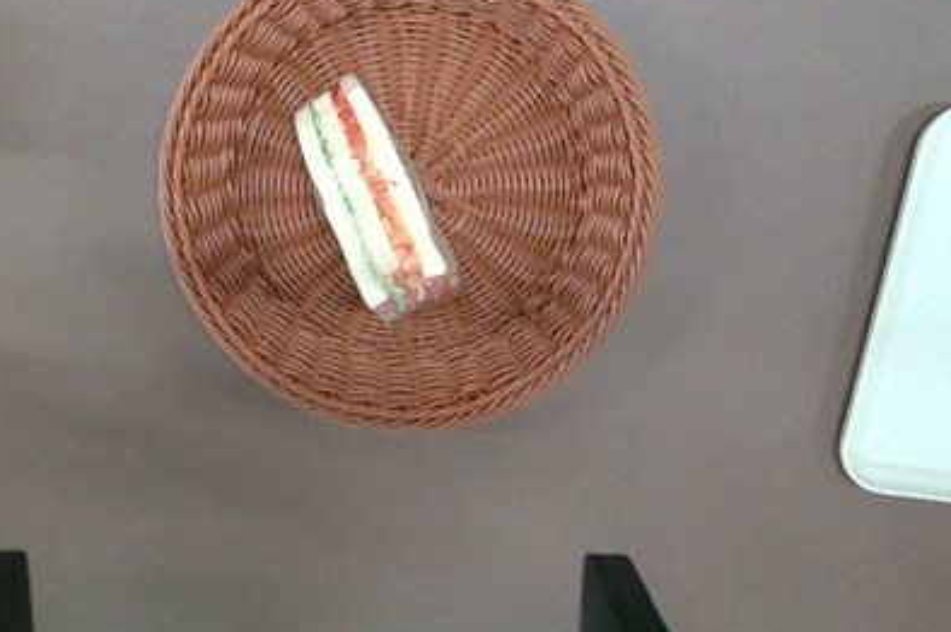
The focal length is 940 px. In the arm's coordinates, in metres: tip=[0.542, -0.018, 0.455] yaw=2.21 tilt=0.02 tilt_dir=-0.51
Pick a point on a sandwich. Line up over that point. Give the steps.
Sandwich: at (377, 196)
Spot straight below the gripper: (370, 255)
Error right in the image ≈ 0.003 m
Error up in the image ≈ 0.029 m
Image right, in the arm's axes = (cos(yaw), sin(yaw)) = (cos(2.21), sin(2.21)) = (-0.597, 0.803)
Image up, in the arm's axes = (-sin(yaw), cos(yaw)) = (-0.803, -0.597)
Move = error right * image right + error up * image up = 0.003 * (-0.597, 0.803) + 0.029 * (-0.803, -0.597) = (-0.025, -0.015) m
Goal = tip + move = (0.542, -0.018) + (-0.025, -0.015) = (0.517, -0.033) m
Length of the move = sqrt((-0.025)^2 + (-0.015)^2) = 0.029 m
Lined up to begin with (within 0.02 m)? 0.029 >= 0.02, so no
